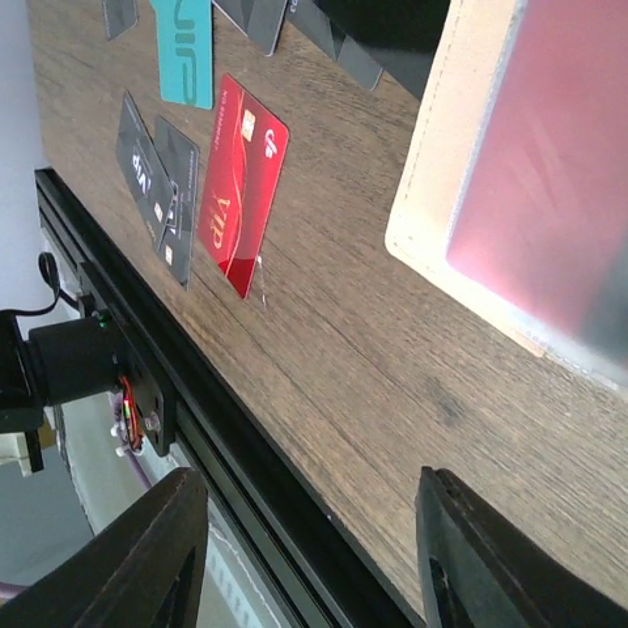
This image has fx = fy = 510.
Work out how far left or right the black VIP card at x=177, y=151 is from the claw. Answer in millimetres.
For the black VIP card at x=177, y=151: 71 mm left.
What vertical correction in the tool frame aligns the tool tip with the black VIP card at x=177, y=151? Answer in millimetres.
The TCP, moving up or down in the gripper frame to center on the black VIP card at x=177, y=151, needs to go 36 mm up.
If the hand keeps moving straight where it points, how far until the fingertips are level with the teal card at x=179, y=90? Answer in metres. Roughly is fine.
0.20 m in the pointing direction.
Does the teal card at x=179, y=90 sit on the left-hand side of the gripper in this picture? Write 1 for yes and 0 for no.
1
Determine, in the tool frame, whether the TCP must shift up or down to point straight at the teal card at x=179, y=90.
To aim directly at the teal card at x=179, y=90, the end effector must shift, in its own frame, up.
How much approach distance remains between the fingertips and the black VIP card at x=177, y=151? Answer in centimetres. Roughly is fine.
21 cm along the approach axis.
